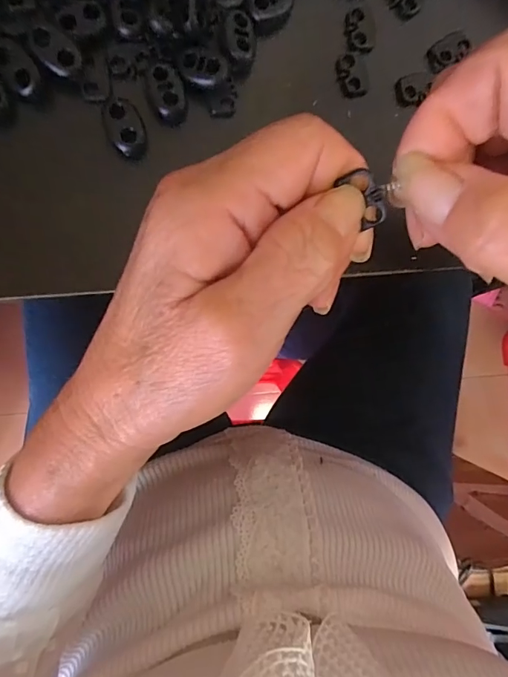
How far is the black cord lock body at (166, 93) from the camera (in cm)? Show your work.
Opposite edges: (156, 62), (175, 125)
Physical span ≈ 2.7 cm
Span in the image = √((175 - 156)² + (125 - 62)²) = 66 px
Focal length ≈ 430 px
Depth = focal length · physical span / span in the image = 430 · 2.7 / 66 = 17.6 cm
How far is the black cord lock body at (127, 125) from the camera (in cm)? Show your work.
Opposite edges: (113, 97), (137, 159)
Physical span ≈ 2.7 cm
Span in the image = √((137 - 113)² + (159 - 97)²) = 66 px
Depth = focal length · physical span / span in the image = 430 · 2.7 / 66 = 17.6 cm
